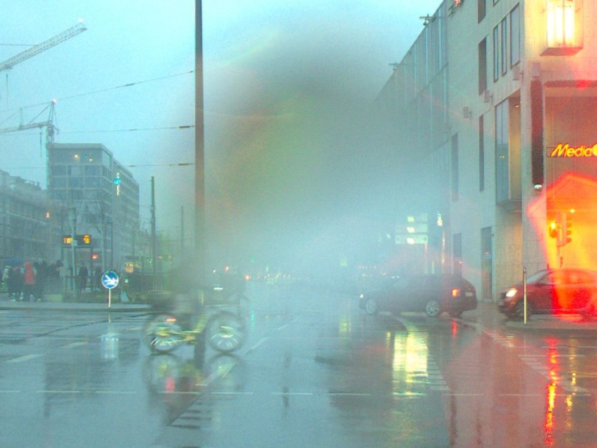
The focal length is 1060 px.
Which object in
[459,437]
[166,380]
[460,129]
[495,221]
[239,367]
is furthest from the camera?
[460,129]

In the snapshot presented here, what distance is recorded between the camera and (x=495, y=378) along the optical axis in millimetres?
50301

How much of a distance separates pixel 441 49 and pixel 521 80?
1069cm

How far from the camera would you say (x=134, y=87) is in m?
46.0

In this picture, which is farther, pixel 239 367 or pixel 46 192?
pixel 46 192

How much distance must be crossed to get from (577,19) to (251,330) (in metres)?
9.36

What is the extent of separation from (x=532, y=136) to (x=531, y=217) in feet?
10.8

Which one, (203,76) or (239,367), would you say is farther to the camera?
(203,76)

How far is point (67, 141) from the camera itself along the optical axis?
3913 centimetres

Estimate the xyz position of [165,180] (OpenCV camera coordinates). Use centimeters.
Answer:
(-495, -155, 3968)

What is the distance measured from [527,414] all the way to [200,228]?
15955 mm

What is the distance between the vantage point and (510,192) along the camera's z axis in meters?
48.3

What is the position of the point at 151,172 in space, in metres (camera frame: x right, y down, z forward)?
(-5.46, -1.82, 39.59)

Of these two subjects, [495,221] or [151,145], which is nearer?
[151,145]

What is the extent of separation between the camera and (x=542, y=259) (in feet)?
147

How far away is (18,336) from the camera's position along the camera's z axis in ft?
126

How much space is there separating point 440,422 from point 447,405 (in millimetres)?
944

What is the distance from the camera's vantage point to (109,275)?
39.4m

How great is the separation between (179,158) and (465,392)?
23.6m

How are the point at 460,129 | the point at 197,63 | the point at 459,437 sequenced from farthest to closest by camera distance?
the point at 460,129 → the point at 459,437 → the point at 197,63

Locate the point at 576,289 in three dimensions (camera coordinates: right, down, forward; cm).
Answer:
(865, 194, 3262)

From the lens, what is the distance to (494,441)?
180 ft

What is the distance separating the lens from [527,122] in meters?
45.2
